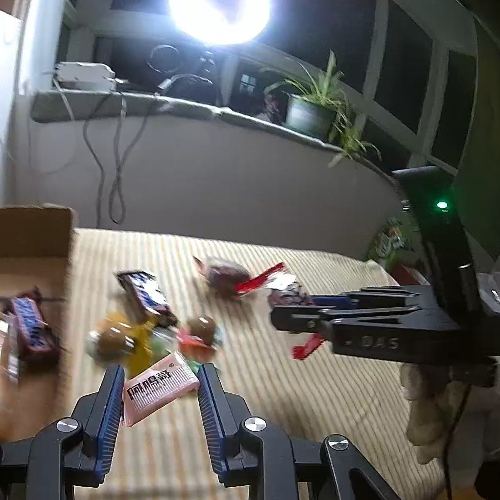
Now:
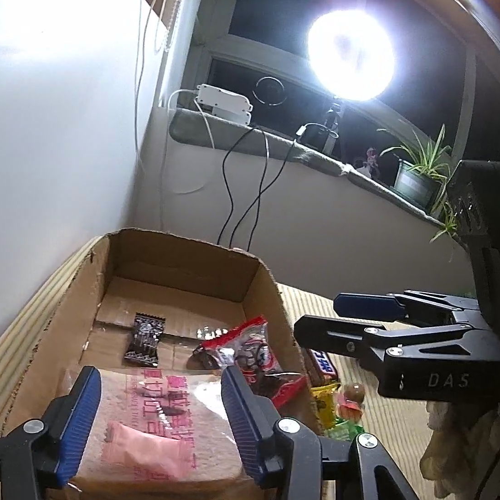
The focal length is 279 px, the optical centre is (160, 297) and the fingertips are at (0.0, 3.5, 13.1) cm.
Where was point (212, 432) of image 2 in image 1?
out of view
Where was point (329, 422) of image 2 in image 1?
[150, 362]
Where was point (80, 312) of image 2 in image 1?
out of view
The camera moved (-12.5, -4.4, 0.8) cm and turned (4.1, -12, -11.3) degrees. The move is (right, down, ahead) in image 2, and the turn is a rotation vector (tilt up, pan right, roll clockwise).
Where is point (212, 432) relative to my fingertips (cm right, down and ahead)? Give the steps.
Same point in image 1: out of view, so can't triangulate
Depth ≈ 15.4 cm
Right of the camera ≈ 3.2 cm
Down from the camera ≈ 8.2 cm
From the fingertips = (right, down, depth) − fingertips = (3.2, 8.2, 15.4) − (0.0, 3.5, 13.1) = (3.2, 4.7, 2.3) cm
Between the fingers? no
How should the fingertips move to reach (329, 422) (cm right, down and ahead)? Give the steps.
Same point in image 1: (150, 362)
Lens distortion: too large to triangulate
Depth ≈ 19.5 cm
Right of the camera ≈ 14.9 cm
Down from the camera ≈ 11.1 cm
From the fingertips = (right, down, depth) − fingertips = (14.9, 11.1, 19.5) − (0.0, 3.5, 13.1) = (14.9, 7.6, 6.4) cm
Between the fingers? no
